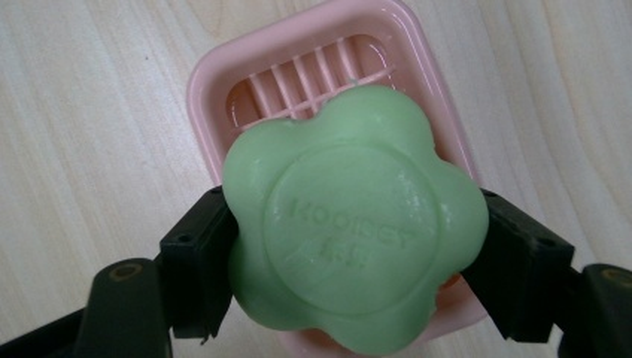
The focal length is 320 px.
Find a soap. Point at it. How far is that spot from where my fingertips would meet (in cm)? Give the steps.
Where the fingertips would meet: at (340, 203), depth ≈ 11.2 cm
Soap: at (361, 212), depth ≈ 6.8 cm
Ahead = object depth - fingertip depth = 6.8 - 11.2 = -4.4 cm
Right of the fingertips ≈ 0.1 cm
Down from the fingertips ≈ -0.1 cm
Total distance = √(ahead² + right² + down²) = √((-4.4)² + 0.1² + (-0.1)²) = 4.4 cm
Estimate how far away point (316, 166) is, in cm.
6.9
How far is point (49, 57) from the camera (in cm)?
14.2
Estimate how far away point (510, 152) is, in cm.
13.7
